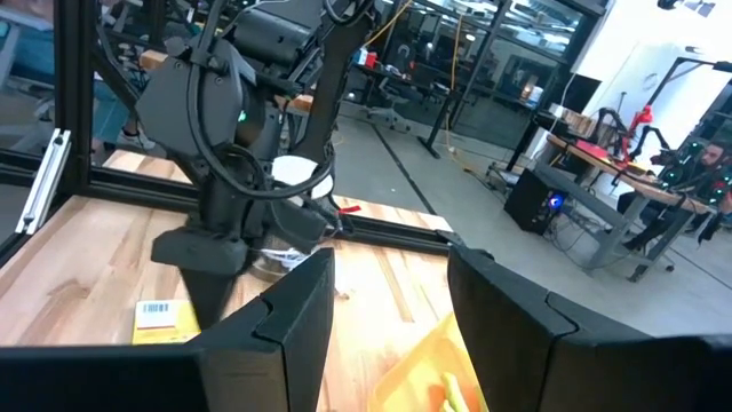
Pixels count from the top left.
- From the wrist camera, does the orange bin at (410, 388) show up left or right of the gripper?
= right
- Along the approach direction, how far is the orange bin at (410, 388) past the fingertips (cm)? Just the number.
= 26.2
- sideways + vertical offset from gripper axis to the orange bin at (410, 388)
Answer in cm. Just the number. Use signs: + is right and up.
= [4.8, -32.9]
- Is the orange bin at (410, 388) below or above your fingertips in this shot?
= below
